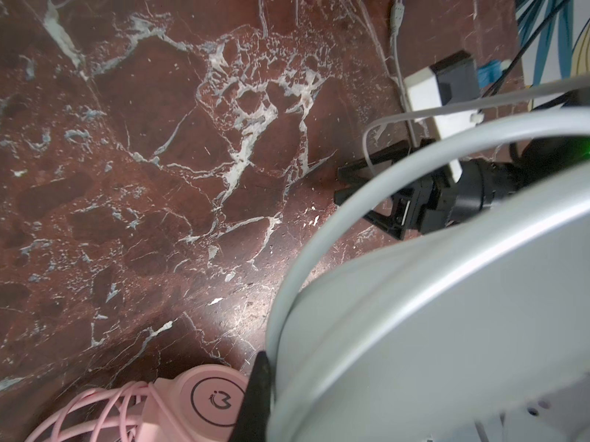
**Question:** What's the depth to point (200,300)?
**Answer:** 24.7 cm.

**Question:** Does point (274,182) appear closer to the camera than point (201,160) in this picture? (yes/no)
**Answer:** No.

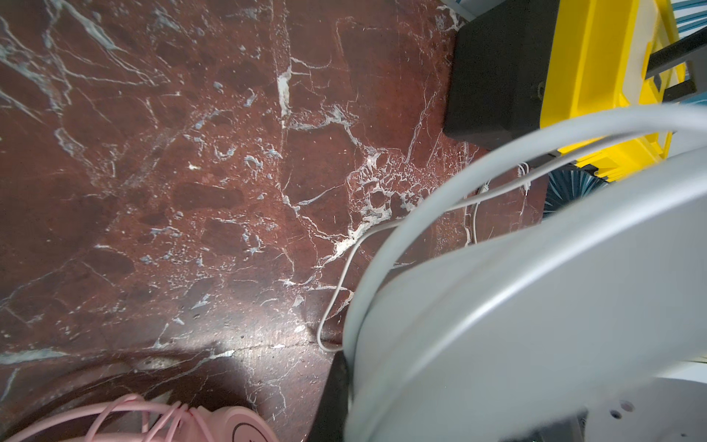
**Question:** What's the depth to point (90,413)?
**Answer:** 18.0 cm.

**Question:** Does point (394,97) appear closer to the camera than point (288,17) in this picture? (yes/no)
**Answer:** No.

